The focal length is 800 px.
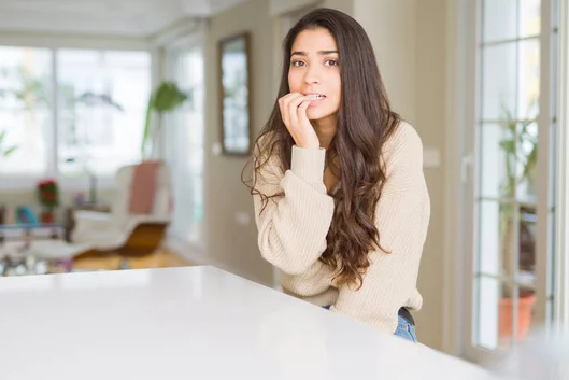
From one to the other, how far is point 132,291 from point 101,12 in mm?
8409

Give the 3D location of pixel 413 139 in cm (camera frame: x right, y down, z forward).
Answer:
(26, -10, 162)

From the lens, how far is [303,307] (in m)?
1.15

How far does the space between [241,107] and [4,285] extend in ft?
17.9

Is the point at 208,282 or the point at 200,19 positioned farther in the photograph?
the point at 200,19

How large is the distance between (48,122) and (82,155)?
21.3 inches

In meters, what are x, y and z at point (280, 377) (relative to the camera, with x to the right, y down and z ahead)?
(0.00, 0.18, 0.76)

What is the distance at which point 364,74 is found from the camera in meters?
1.60

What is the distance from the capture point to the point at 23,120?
9.38 meters

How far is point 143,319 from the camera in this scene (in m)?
1.08

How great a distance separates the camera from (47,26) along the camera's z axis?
921 cm

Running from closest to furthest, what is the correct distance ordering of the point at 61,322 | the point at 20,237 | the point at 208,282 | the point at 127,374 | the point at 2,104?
1. the point at 127,374
2. the point at 61,322
3. the point at 208,282
4. the point at 20,237
5. the point at 2,104

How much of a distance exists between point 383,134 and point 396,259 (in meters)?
0.26

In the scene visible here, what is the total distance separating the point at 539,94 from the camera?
137 inches

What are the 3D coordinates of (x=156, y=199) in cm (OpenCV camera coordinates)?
(-123, 9, 775)

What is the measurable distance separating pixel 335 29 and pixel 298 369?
93 centimetres

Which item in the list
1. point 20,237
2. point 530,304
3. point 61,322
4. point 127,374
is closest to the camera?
point 127,374

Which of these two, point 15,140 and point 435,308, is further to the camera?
point 15,140

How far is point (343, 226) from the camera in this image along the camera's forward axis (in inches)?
61.4

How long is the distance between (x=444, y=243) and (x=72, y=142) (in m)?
6.46

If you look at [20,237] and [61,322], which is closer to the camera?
[61,322]

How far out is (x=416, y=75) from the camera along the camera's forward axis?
4.28 m

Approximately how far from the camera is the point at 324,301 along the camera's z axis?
1618 mm
